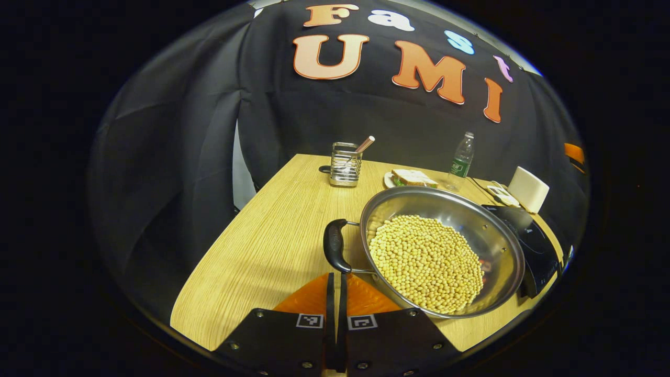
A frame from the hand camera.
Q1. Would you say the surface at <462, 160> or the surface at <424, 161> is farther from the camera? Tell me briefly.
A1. Farther: the surface at <424, 161>

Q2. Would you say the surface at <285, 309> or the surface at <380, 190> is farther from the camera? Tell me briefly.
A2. Farther: the surface at <380, 190>

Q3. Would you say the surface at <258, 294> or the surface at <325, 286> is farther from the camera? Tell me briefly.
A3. Farther: the surface at <258, 294>

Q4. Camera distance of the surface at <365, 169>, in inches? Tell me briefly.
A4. Close to 20.9 in.

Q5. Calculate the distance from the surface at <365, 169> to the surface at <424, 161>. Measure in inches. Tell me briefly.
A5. That's roughly 13.4 in.

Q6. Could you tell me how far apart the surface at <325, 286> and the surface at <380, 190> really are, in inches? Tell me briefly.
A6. Around 13.4 in.

